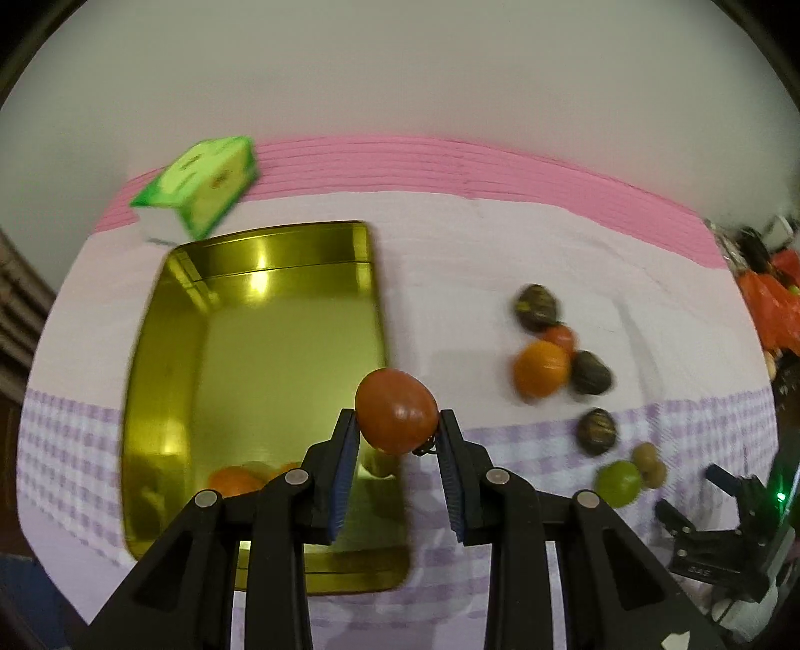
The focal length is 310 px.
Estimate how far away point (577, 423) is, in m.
0.205
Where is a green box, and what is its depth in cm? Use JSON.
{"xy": [200, 188], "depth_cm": 22.6}
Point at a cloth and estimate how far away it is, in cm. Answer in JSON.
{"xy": [450, 280], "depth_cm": 25.7}
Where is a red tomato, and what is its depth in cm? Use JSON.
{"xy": [396, 410], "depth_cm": 11.0}
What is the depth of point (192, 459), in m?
0.171
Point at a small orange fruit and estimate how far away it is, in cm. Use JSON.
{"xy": [235, 483], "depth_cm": 14.5}
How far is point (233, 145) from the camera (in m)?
0.253
